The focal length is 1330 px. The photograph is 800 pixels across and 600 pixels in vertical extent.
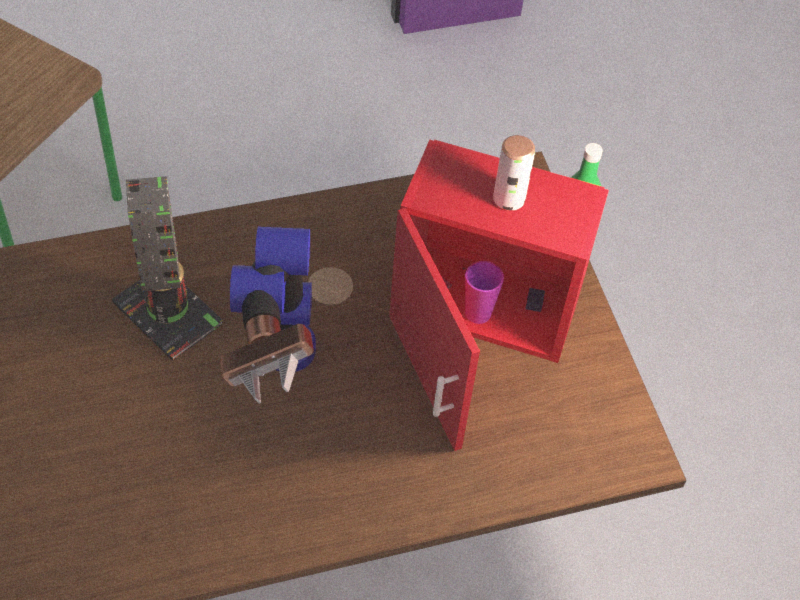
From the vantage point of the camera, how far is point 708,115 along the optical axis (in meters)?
3.895

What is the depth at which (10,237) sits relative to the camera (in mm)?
3214

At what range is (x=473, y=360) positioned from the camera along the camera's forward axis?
2048 millimetres

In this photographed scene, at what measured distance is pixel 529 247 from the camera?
7.110ft

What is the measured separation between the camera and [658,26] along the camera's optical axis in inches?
161.48

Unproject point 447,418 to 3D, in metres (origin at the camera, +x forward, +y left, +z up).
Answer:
(2.264, -0.081, -0.202)

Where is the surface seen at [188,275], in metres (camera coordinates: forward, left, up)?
(2.470, 0.394, 0.046)

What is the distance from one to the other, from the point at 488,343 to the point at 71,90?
1.365 meters

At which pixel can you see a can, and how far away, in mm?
(513, 172), 2111 mm

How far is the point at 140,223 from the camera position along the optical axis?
7.039ft

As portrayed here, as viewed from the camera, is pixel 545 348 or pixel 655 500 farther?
pixel 655 500

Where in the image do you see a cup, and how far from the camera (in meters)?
(482,290), 2.323 meters

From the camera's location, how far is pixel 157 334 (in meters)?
2.379

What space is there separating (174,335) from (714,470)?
1477mm

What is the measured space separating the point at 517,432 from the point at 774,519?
1.117 meters

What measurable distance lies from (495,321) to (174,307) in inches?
22.84

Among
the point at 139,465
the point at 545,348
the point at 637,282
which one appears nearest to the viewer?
the point at 139,465

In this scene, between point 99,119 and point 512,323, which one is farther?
point 99,119

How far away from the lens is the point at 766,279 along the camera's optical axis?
355.8 cm
